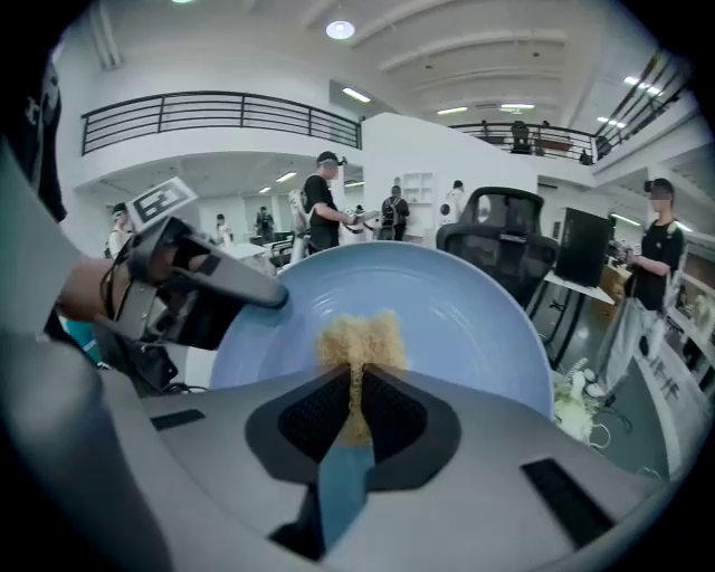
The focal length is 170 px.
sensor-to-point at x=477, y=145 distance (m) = 2.15
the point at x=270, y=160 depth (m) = 2.89
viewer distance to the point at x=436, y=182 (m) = 2.88
